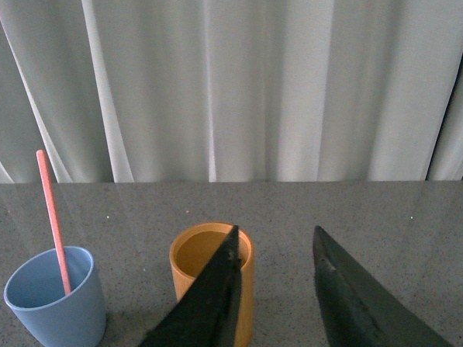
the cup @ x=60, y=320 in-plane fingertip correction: 7.1 inches to the left and 7.9 inches down
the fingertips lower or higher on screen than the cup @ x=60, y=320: higher
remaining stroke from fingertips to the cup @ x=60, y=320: 3.9 inches
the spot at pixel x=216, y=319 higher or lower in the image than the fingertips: lower
